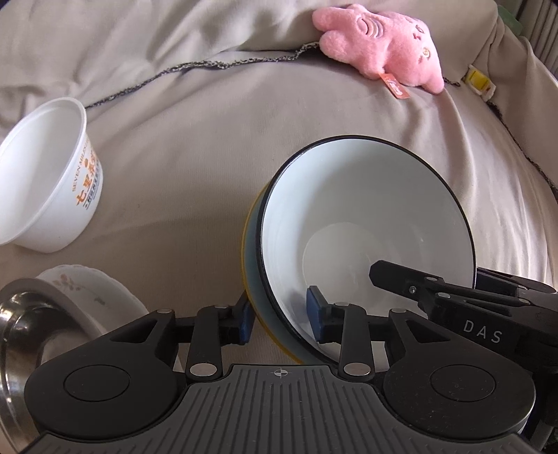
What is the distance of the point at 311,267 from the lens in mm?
157

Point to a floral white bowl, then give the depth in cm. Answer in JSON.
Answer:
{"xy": [90, 290], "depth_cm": 15.6}

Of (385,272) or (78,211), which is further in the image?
(78,211)

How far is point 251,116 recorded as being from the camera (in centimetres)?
26.8

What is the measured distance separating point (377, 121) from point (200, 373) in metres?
0.32

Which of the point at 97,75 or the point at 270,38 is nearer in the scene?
the point at 97,75

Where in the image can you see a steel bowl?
(24, 335)

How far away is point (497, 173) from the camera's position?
0.31 meters

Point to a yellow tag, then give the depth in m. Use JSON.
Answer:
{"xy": [479, 80], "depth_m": 0.427}

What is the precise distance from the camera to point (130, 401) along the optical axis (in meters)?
0.04

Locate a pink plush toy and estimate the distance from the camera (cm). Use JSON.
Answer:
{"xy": [384, 45], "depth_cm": 29.5}

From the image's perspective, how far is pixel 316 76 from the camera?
1.045ft

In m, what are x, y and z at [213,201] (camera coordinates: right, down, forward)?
(-0.057, -0.025, 0.221)

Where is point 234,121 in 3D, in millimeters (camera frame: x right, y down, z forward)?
(-49, -117, 262)

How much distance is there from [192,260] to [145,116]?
185 millimetres

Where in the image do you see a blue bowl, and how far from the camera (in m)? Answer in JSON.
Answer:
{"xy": [349, 216], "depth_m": 0.162}

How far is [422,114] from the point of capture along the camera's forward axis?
0.32 metres

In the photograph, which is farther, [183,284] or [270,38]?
[270,38]

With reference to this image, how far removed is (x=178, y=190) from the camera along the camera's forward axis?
0.22m

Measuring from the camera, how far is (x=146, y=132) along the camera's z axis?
0.24 meters

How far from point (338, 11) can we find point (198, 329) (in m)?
0.43

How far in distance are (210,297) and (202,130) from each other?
170 millimetres

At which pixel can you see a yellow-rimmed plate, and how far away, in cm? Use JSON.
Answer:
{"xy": [248, 251], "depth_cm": 11.9}
